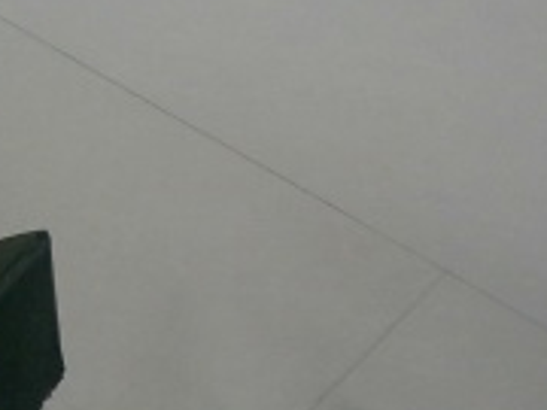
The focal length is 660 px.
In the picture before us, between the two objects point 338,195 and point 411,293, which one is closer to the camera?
point 411,293

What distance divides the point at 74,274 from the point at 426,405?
9.7 cm

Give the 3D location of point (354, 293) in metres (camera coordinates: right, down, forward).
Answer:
(0.020, 0.022, 0.166)

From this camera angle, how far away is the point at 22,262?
0.284ft

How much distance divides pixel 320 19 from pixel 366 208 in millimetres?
106

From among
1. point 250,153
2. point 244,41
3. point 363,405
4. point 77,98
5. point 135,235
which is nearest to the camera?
point 363,405

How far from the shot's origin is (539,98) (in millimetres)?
219

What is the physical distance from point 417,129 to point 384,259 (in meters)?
0.056

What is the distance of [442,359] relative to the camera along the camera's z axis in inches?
5.95

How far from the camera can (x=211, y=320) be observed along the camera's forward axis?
0.163 meters

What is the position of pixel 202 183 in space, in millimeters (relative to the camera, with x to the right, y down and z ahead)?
(-22, -6, 199)

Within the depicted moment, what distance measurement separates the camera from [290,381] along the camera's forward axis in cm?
14.9

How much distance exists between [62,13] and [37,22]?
0.011 metres

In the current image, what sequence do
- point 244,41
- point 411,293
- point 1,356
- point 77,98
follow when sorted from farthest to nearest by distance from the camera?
point 244,41
point 77,98
point 411,293
point 1,356

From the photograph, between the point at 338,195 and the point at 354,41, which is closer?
the point at 338,195

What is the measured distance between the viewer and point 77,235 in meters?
0.187

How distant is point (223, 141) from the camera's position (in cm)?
21.3

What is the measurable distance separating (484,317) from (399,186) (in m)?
0.049

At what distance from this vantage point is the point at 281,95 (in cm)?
22.9

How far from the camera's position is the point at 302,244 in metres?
0.179

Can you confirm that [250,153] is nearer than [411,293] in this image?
No

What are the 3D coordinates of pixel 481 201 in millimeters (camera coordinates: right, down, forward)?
(58, -1, 186)

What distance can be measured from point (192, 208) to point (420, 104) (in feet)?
0.276
